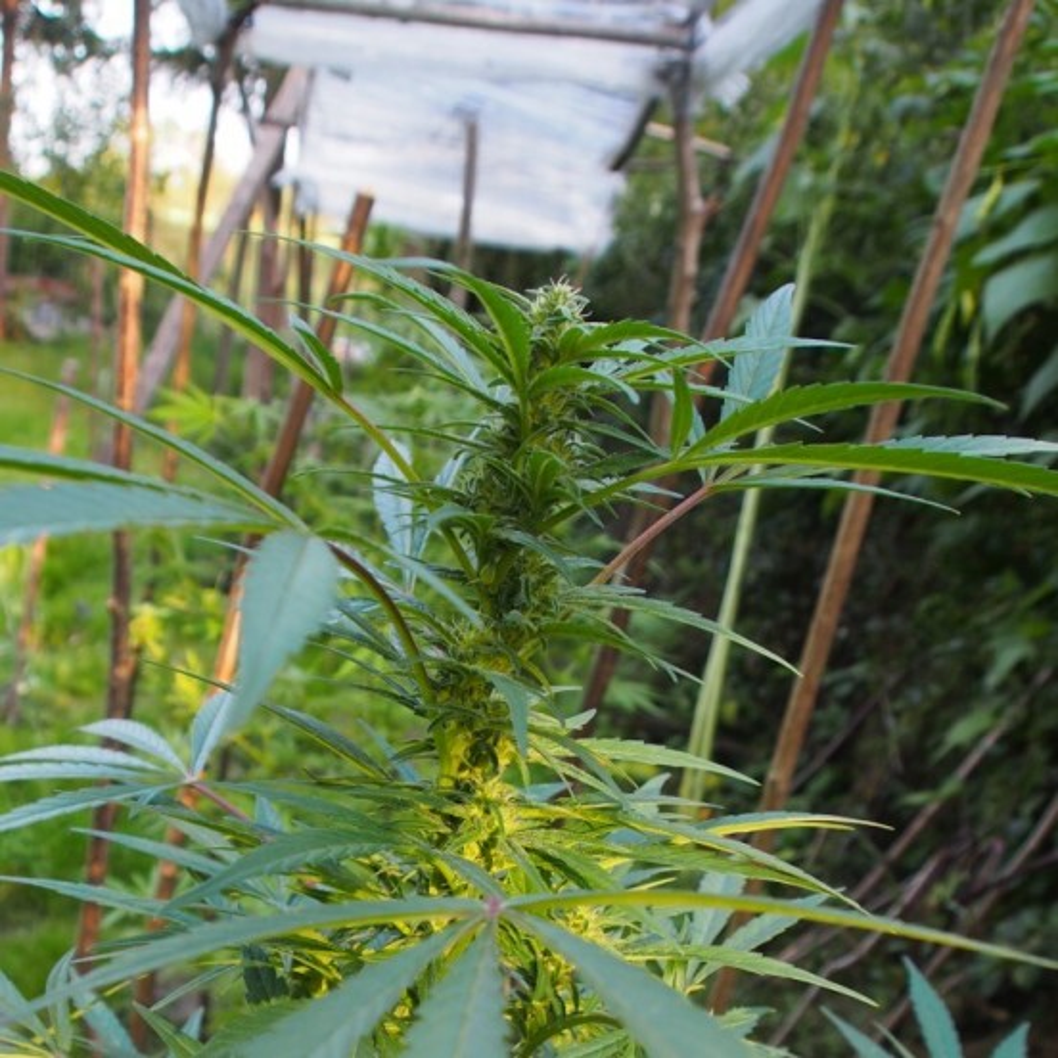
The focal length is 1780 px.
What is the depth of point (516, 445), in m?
0.622
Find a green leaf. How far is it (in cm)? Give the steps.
Position in the image: (261, 932)
Endpoints: (31, 1005), (480, 901)
Apparent span = √((480 − 31)² + (1005 − 901)²) = 461 px
Actual span ≈ 11.8 cm
Depth = focal length × actual span ÷ apparent span = 1780 × 11.8 ÷ 461 = 45.6 cm
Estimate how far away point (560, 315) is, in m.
0.608
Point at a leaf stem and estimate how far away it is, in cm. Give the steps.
Position in the image: (391, 614)
Endpoints: (336, 545), (432, 696)
Apparent span = √((432 − 336)² + (696 − 545)²) = 179 px
Actual span ≈ 5.6 cm
Depth = focal length × actual span ÷ apparent span = 1780 × 5.6 ÷ 179 = 55.7 cm
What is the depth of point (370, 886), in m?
0.622
